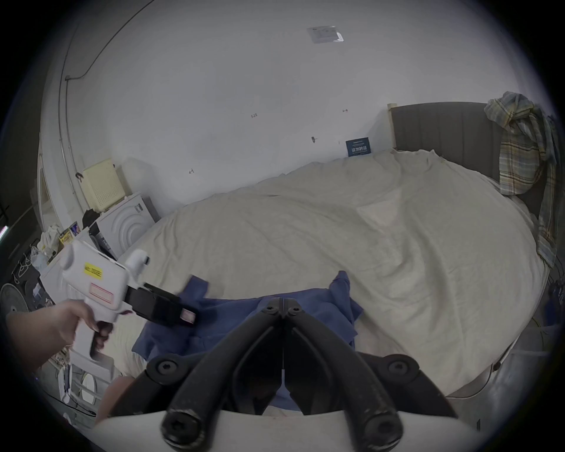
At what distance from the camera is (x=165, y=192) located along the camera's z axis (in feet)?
4.278

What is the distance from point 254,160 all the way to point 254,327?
1.199 m

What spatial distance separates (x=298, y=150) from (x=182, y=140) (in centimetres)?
91.6

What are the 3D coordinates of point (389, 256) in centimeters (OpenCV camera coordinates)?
(20.3, 5.7, 27.2)

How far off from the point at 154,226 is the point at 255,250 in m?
1.149

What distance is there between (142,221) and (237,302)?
4.898 feet

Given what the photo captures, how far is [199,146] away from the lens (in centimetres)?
109.1

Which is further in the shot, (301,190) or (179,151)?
(179,151)

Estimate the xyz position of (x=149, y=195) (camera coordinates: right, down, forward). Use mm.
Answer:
(-1347, -313, 1329)

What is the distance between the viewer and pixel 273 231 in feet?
1.558

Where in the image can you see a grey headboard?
(443, 132)

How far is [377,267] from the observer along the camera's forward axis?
0.264 m

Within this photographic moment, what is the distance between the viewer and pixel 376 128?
36.78 inches

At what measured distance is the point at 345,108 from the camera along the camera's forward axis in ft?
2.947

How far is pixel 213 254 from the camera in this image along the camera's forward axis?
469 mm

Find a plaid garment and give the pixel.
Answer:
[519, 147]

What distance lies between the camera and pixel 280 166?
114.7 cm

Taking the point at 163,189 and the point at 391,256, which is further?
the point at 163,189

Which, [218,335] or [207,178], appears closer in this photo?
[218,335]

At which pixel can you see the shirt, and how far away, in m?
(232, 309), 0.277 m
